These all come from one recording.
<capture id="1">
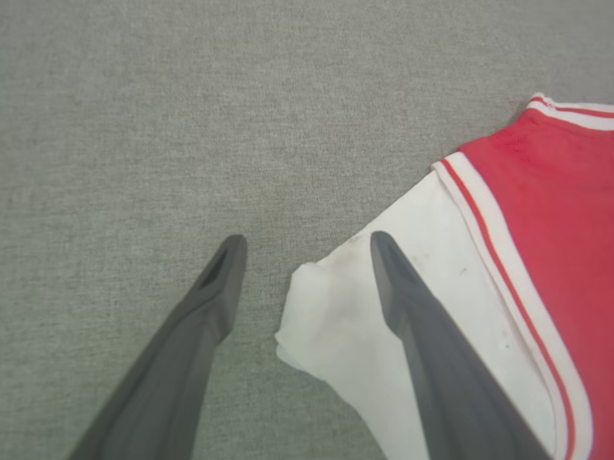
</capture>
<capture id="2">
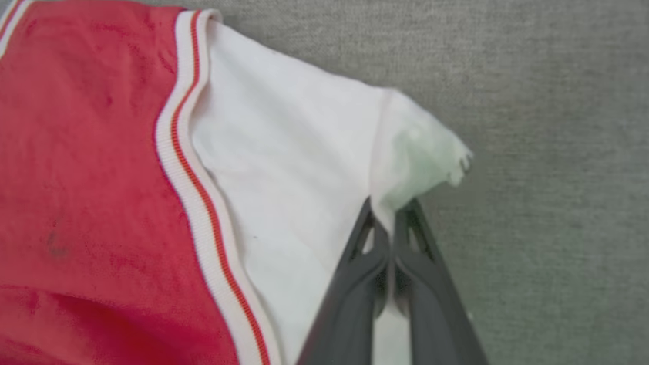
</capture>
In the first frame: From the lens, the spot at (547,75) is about 200 mm away.
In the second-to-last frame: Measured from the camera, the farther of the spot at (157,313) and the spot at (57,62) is the spot at (57,62).
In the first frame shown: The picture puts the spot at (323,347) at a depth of 135 mm.
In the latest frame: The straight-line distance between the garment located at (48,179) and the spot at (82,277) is 44 mm.
